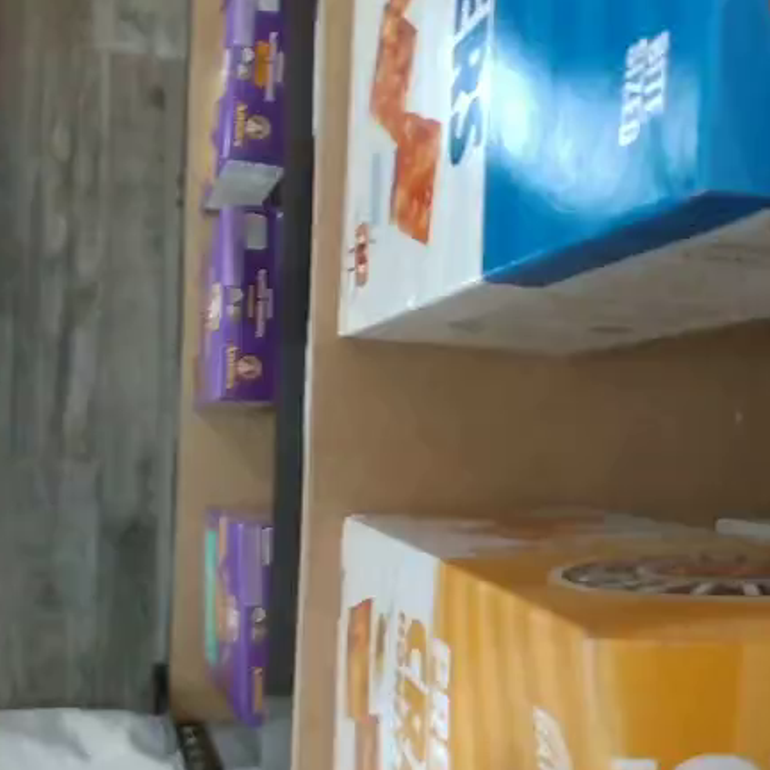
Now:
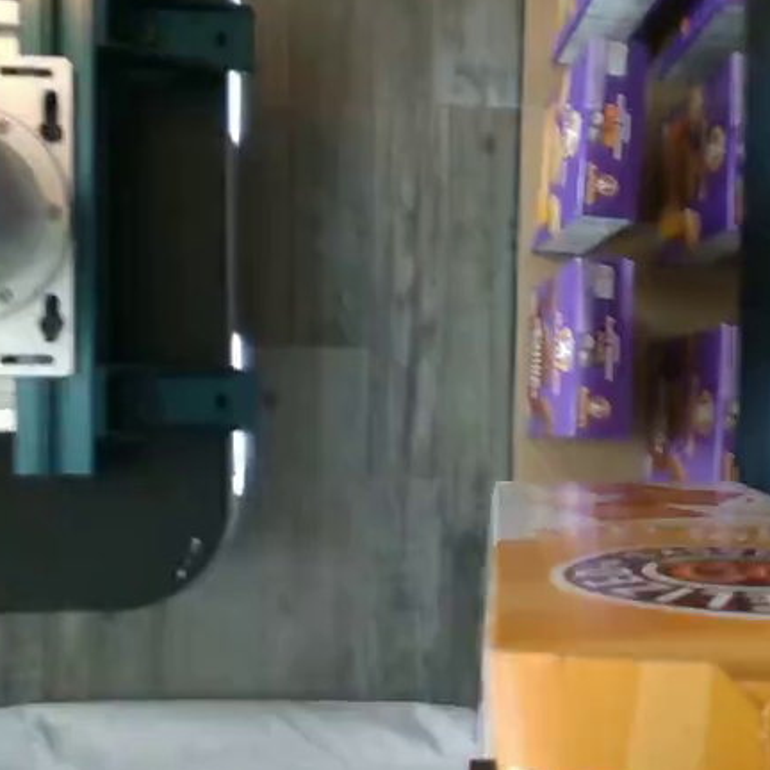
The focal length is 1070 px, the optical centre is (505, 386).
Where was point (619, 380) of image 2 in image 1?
[270, 337]
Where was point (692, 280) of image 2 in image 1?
hidden
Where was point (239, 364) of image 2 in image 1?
out of view
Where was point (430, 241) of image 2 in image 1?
[88, 198]
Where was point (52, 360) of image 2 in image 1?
out of view
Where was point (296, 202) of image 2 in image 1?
out of view
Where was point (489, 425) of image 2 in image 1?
[157, 401]
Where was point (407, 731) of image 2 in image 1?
[49, 739]
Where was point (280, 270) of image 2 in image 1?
out of view
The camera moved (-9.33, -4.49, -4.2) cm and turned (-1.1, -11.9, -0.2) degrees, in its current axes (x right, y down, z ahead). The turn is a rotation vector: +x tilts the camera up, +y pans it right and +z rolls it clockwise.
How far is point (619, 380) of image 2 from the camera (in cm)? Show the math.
Same point in image 1: (270, 337)
Lens distortion: small
Without the rotation = (270, 337) rotated by (1.1, 11.9, 0.2) degrees = (496, 317)
Shift in x = 496 - 619 = -123 px
Pixels from centre = 496 - 505 = -9 px
Depth = (focal length * move right - pixels from centre * move ahead) / shift = (1070 * (-9.33) - (-9) * (-4.2)) / (-123) = (-9983.1 - 37.8) / (-123) = -10020.9 / (-123) = 81.5 cm
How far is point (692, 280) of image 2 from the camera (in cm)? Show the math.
Same point in image 1: hidden, so can't triangulate
Estimated depth ~ 103.8 cm
